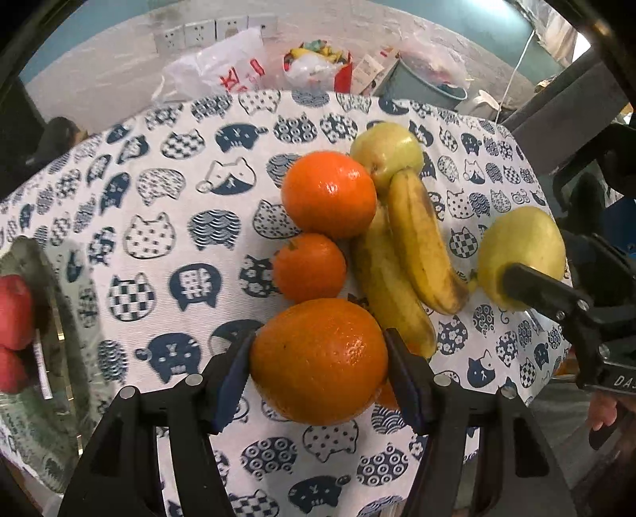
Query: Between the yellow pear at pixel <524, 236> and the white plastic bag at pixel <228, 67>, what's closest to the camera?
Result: The yellow pear
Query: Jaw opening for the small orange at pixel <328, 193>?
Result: 6.3 centimetres
